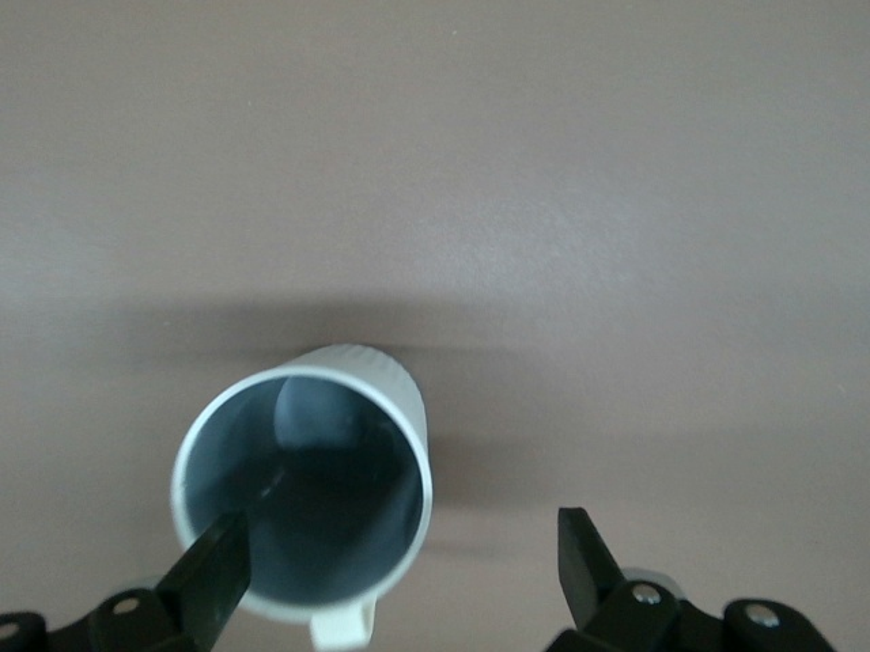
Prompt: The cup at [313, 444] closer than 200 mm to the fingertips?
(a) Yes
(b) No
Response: a

